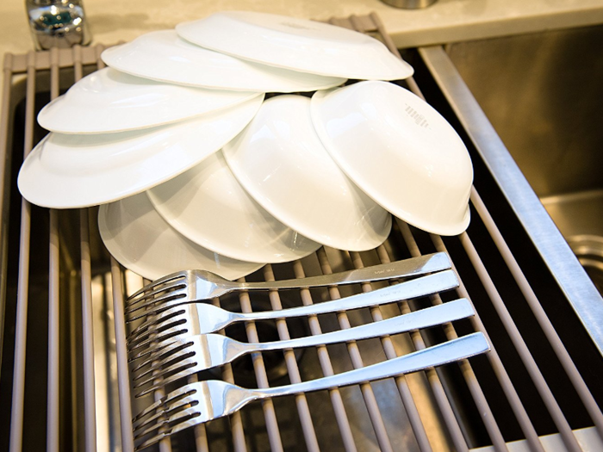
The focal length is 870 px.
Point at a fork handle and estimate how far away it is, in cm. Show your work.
Pixel: (389, 367)
Endpoints: (257, 396), (487, 343)
Apparent size = sqrt((487 - 257)^2 + (396 - 343)^2) = 236 px
True size ≈ 13.7 cm
Distance = focal length * true size / apparent size = 870 * 13.7 / 236 = 50.5 cm
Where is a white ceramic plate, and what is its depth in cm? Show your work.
Pixel: (124, 159)
Endpoints: (19, 188), (260, 104)
Apparent size = sqrt((260 - 19)^2 + (188 - 104)^2) = 255 px
True size ≈ 15.4 cm
Distance = focal length * true size / apparent size = 870 * 15.4 / 255 = 52.5 cm
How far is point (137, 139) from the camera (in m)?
0.525
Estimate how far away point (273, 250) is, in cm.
54.6
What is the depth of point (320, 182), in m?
0.519
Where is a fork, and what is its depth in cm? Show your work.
Pixel: (236, 397)
Endpoints: (135, 423), (487, 343)
Apparent size = sqrt((487 - 135)^2 + (423 - 343)^2) = 361 px
True size ≈ 20.2 cm
Distance = focal length * true size / apparent size = 870 * 20.2 / 361 = 48.7 cm
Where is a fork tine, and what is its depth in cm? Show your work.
Pixel: (166, 400)
Endpoints: (132, 419), (195, 385)
Apparent size = sqrt((195 - 132)^2 + (419 - 385)^2) = 72 px
True size ≈ 4.0 cm
Distance = focal length * true size / apparent size = 870 * 4.0 / 72 = 48.3 cm
